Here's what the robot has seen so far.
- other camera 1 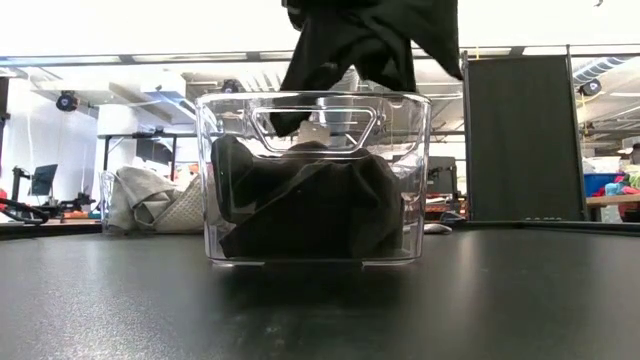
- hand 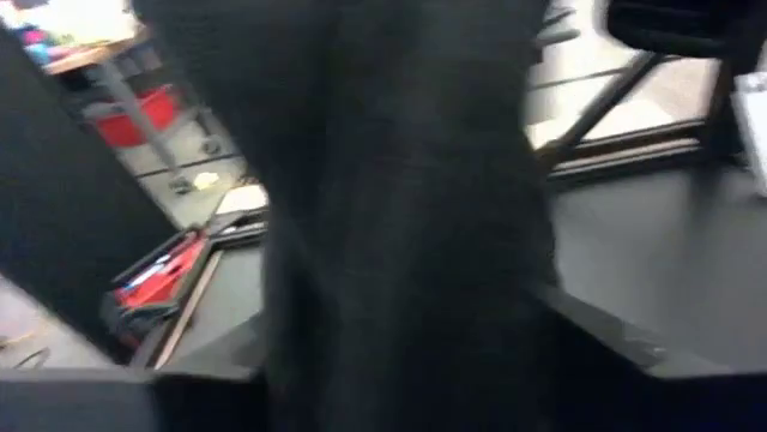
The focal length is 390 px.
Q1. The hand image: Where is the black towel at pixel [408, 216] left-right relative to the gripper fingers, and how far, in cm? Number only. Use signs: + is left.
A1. +0.6

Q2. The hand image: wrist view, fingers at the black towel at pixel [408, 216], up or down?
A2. up

